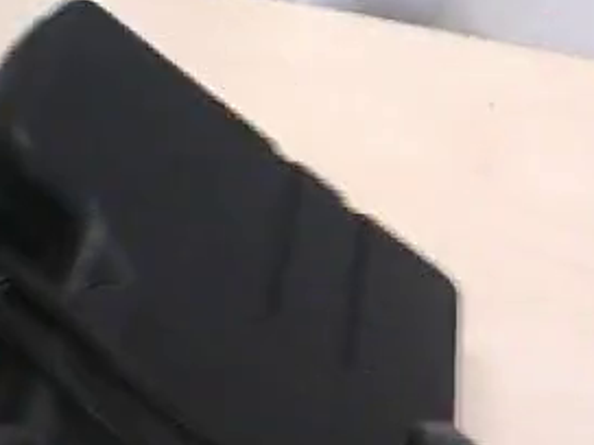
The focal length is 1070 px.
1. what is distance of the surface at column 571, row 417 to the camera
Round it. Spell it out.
forty-seven centimetres
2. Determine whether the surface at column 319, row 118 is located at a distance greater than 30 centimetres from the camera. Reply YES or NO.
YES
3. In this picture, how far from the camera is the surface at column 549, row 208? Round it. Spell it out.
fifty-six centimetres
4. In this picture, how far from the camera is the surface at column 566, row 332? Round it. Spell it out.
fifty-one centimetres
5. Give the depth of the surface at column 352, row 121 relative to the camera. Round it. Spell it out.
sixty-one centimetres
